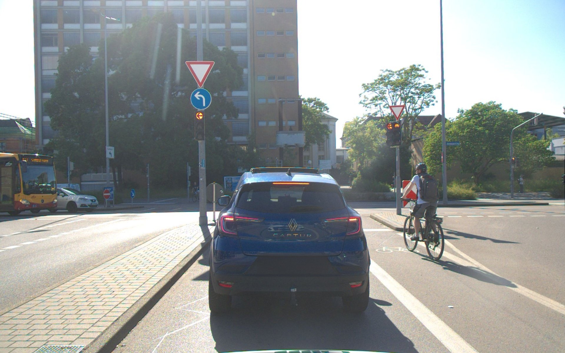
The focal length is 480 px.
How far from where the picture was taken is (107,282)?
20.9ft

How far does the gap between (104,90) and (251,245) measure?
4868 cm

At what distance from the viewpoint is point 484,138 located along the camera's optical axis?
4139cm

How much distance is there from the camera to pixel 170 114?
49952mm

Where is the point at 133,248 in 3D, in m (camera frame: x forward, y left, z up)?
(9.25, 3.00, -1.39)

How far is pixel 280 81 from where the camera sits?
7978 cm

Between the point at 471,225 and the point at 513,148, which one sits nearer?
the point at 471,225

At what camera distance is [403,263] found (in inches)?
332

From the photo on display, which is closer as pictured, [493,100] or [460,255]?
[460,255]

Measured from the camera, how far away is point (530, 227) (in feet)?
44.8

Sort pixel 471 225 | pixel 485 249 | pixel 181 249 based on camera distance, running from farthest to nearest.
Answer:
pixel 471 225 > pixel 485 249 > pixel 181 249

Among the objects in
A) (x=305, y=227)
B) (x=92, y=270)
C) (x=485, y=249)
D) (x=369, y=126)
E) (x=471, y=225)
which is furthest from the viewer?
(x=369, y=126)

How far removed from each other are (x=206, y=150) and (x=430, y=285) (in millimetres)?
47087

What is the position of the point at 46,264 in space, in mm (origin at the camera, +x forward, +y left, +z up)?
(8508, 4308, -1554)

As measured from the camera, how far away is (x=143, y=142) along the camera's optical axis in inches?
1960

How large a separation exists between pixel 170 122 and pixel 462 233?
1673 inches

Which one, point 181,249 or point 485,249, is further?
point 485,249

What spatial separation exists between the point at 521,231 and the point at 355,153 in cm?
6715

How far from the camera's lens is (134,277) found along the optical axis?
21.6 feet

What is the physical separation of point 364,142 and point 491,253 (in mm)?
67686

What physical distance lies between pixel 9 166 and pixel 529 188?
41.8m

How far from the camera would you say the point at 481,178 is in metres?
55.1

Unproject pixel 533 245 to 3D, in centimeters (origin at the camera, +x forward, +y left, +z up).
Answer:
(1055, -548, -153)
